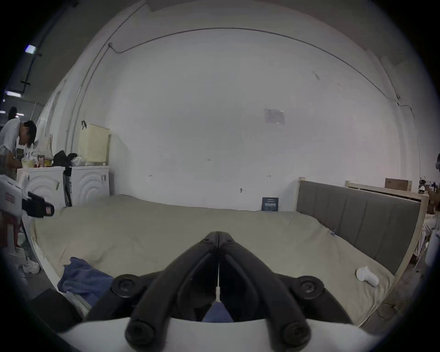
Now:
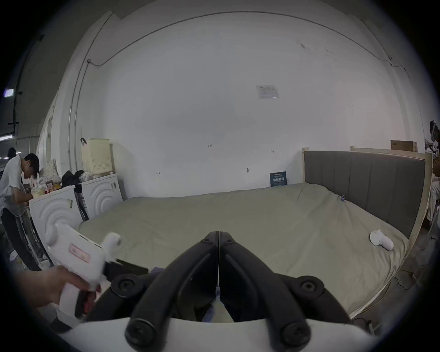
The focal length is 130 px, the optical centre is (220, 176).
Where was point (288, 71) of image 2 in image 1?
[298, 100]
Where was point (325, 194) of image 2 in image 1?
[316, 227]
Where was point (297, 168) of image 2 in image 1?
[291, 196]
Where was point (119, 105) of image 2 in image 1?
[127, 98]
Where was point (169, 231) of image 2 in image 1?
[152, 239]
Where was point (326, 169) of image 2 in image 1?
[320, 201]
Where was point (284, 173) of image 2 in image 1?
[276, 199]
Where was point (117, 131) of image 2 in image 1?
[119, 123]
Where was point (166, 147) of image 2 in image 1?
[164, 152]
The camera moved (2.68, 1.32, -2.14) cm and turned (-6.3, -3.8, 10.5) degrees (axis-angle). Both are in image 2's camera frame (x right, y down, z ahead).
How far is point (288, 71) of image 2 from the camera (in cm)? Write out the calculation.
Same point in image 1: (298, 100)
Lens distortion: too large to triangulate
Depth by eye ≈ 102.4 cm
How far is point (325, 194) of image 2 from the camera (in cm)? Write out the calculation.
Same point in image 1: (316, 227)
Lens distortion: too large to triangulate
Depth by eye ≈ 66.1 cm
